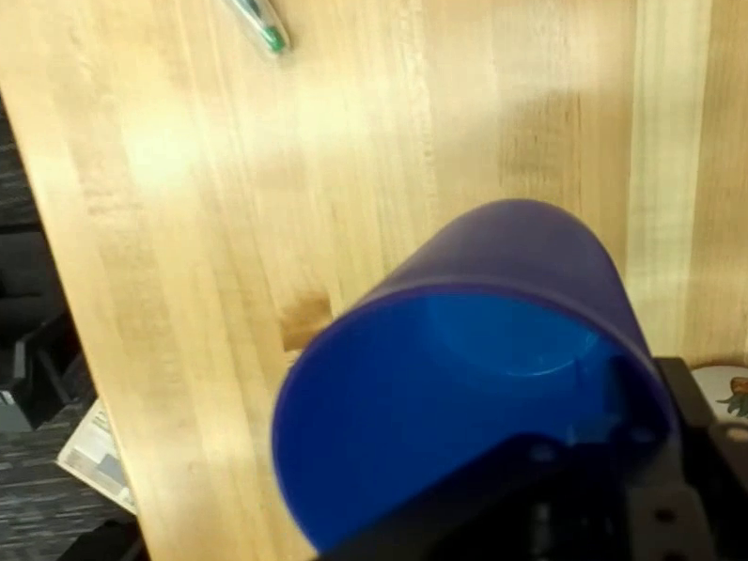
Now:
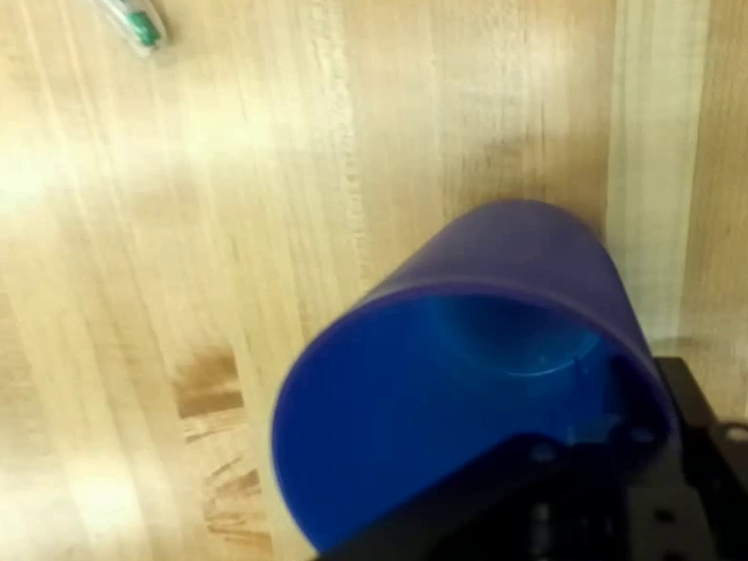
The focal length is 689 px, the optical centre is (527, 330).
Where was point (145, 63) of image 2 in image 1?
[272, 66]
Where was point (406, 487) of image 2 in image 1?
moved
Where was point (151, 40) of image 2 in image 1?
[278, 48]
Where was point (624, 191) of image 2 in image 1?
[644, 162]
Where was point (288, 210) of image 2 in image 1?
[377, 180]
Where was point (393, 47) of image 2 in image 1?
[462, 50]
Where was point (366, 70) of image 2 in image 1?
[441, 68]
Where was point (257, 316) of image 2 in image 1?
[349, 266]
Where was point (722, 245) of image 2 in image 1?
[723, 206]
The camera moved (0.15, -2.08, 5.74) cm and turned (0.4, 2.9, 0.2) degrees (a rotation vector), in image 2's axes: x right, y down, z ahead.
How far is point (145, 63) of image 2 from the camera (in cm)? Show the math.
Match in image 1: (272, 66)
Lens distortion: small
With the camera's turn undone = (272, 66) rotated by (-0.4, -2.9, -0.2) degrees = (231, 67)
Parallax in x = 231 − 145 = 86 px
Pixels from centre = 231 − 527 = -296 px
Depth = (focal length × move right − pixels from centre × move ahead) ÷ parallax = (689 × 0.15 − (-296) × 5.74) ÷ 86 = (103.35 − (-1699.04)) ÷ 86 = 1802.39 ÷ 86 = 21.0 cm
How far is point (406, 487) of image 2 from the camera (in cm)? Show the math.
Match in image 1: it moved, so can't triangulate
Depth ≈ 16.9 cm
